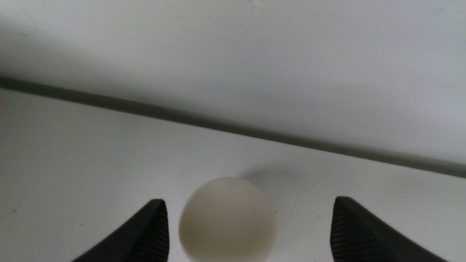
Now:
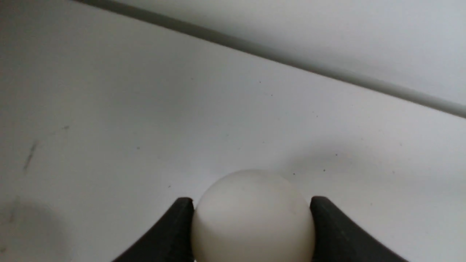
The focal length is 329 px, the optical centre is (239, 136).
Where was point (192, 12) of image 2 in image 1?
[136, 89]
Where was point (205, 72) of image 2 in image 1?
[149, 140]
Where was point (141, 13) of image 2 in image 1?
[92, 94]
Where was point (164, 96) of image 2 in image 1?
[113, 165]
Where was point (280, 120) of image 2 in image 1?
[219, 176]
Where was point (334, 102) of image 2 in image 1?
[266, 155]
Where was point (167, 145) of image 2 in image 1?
[116, 210]
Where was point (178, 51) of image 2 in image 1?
[125, 124]
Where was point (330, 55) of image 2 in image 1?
[260, 113]
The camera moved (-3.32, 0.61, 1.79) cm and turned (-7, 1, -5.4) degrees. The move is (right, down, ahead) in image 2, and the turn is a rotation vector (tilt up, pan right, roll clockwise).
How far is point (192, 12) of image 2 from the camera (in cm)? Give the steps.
Same point in image 1: (136, 89)
Lens distortion: small
Without the rotation = (136, 89) rotated by (7, -1, 5.4) degrees = (134, 37)
Disparity in x = 134 - 192 = -58 px
Pixels from centre = 134 - 239 = -105 px
Depth = (focal length · move right - pixels from centre · move ahead) / disparity = (329 · (-3.32) - (-105) · 1.79) / (-58) = (-1092.28 - (-187.95)) / (-58) = -904.33 / (-58) = 15.6 cm
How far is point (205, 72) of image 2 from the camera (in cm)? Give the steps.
Same point in image 1: (149, 140)
Lens distortion: small
Without the rotation = (149, 140) rotated by (7, -1, 5.4) degrees = (144, 91)
Disparity in x = 144 - 205 = -61 px
Pixels from centre = 144 - 239 = -95 px
Depth = (focal length · move right - pixels from centre · move ahead) / disparity = (329 · (-3.32) - (-95) · 1.79) / (-61) = (-1092.28 - (-170.05)) / (-61) = -922.23 / (-61) = 15.1 cm
